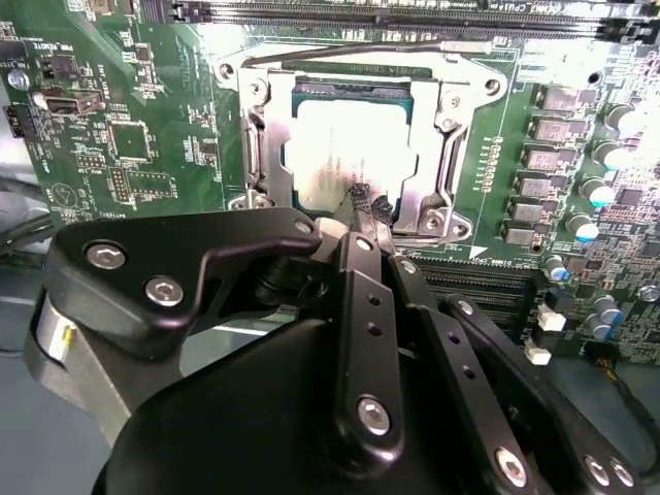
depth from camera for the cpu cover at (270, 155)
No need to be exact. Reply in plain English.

The distance from the camera to the cpu cover at (270, 155) comes out to 0.16 m.

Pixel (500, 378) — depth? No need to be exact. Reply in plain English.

In camera coordinates, pixel (500, 378) has a depth of 0.10 m.

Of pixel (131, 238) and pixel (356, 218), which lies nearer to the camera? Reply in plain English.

The nearer to the camera, of pixel (131, 238) and pixel (356, 218), is pixel (131, 238).

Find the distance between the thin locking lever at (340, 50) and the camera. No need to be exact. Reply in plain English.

The range from the camera to the thin locking lever at (340, 50) is 0.14 m.

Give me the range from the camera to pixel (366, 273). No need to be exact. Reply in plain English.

From where the picture was taken, pixel (366, 273) is about 0.11 m away.

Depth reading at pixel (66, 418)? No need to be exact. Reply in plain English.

The estimated depth of pixel (66, 418) from the camera is 0.16 m.

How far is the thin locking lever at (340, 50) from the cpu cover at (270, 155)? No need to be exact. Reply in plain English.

The real-world distance between the thin locking lever at (340, 50) and the cpu cover at (270, 155) is approximately 0.05 m.

